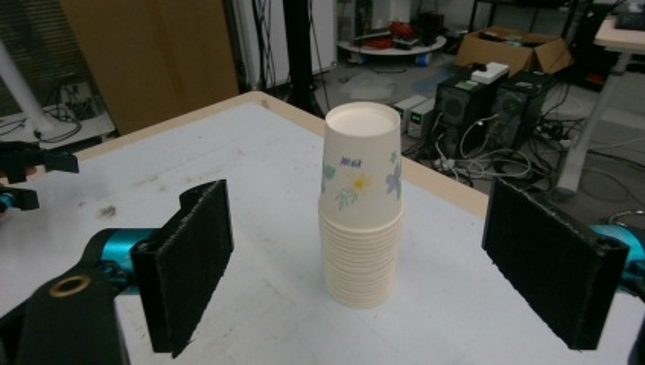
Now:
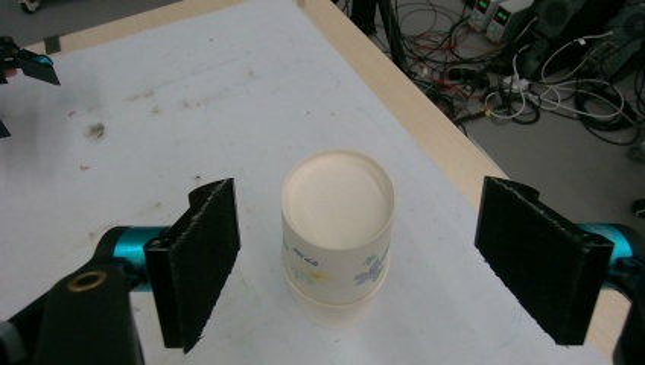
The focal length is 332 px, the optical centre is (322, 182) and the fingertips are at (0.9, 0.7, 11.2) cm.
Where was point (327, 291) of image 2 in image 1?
[369, 204]
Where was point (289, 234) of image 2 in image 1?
[334, 140]
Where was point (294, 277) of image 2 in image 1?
[338, 208]
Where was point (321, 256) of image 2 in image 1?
[362, 149]
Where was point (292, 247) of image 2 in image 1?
[340, 158]
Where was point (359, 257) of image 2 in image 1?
[387, 150]
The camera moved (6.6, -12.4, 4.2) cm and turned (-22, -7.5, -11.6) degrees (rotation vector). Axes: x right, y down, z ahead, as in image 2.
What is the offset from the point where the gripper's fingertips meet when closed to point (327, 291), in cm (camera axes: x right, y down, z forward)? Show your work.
Match in image 1: (369, 204)
Lens distortion: small
Without the rotation = (369, 204) rotated by (22, 7.5, 11.6) degrees = (426, 87)
Disparity in y = 87 - 291 = -204 px
Pixels from centre = 87 - 182 = -95 px
Depth = (focal length · move down - pixels from centre · move ahead) / disparity = (332 · (-12.4) - (-95) · 4.2) / (-204) = (-4116.8 - (-399)) / (-204) = -3717.8 / (-204) = 18.2 cm
Right of the camera = (x - centre x) · depth / focal length = (327 - 322) · 18.2 / 332 = 0.3 cm
Down from the camera = (y - centre y) · depth / focal length = (291 - 182) · 18.2 / 332 = 6.0 cm
Offset = (right, down, depth) - fingertips = (0.3, 6.0, 18.2) - (0.9, 0.7, 11.2) = (-0.6, 5.3, 7.0) cm
Would the fingertips close on that exact spot? no
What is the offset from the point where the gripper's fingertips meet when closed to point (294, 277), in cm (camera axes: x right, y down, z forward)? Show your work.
Match in image 1: (338, 208)
Lens distortion: small
Without the rotation = (338, 208) rotated by (22, 7.5, 11.6) degrees = (392, 85)
Disparity in y = 85 - 277 = -192 px
Pixels from centre = 85 - 182 = -97 px
Depth = (focal length · move down - pixels from centre · move ahead) / disparity = (332 · (-12.4) - (-97) · 4.2) / (-192) = (-4116.8 - (-407.4)) / (-192) = -3709.4 / (-192) = 19.3 cm
Right of the camera = (x - centre x) · depth / focal length = (294 - 322) · 19.3 / 332 = -1.6 cm
Down from the camera = (y - centre y) · depth / focal length = (277 - 182) · 19.3 / 332 = 5.5 cm
Offset = (right, down, depth) - fingertips = (-1.6, 5.5, 19.3) - (0.9, 0.7, 11.2) = (-2.5, 4.8, 8.1) cm
Would the fingertips close on that exact spot? no
